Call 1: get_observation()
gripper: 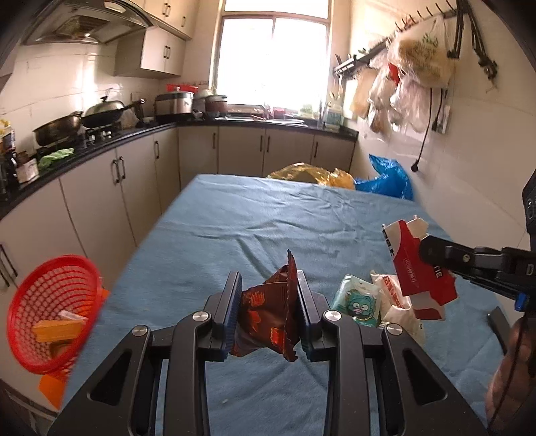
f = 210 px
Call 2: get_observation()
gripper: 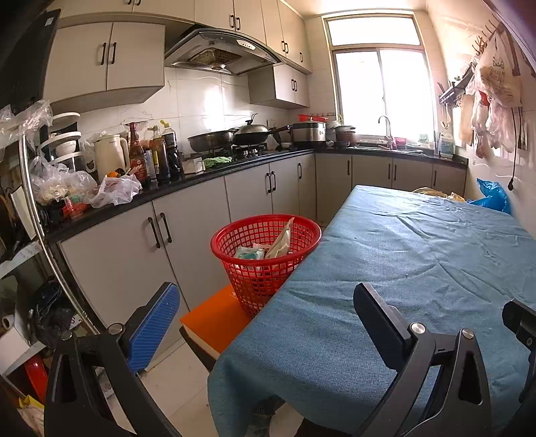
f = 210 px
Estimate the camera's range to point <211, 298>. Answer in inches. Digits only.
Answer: 18.6
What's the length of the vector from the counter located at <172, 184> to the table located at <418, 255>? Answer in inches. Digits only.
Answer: 31.7
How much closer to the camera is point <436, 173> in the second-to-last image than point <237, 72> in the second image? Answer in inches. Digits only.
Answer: 33.4
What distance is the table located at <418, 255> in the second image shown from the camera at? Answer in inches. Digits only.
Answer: 10.7
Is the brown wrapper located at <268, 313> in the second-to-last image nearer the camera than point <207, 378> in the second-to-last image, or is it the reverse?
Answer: brown wrapper located at <268, 313> in the second-to-last image
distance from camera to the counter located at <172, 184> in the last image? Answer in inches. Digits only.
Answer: 29.0
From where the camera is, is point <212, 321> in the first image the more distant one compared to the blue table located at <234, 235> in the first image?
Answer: no
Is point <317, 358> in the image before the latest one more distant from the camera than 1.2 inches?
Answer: yes
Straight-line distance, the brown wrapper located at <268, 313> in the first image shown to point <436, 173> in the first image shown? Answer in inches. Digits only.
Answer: 33.4
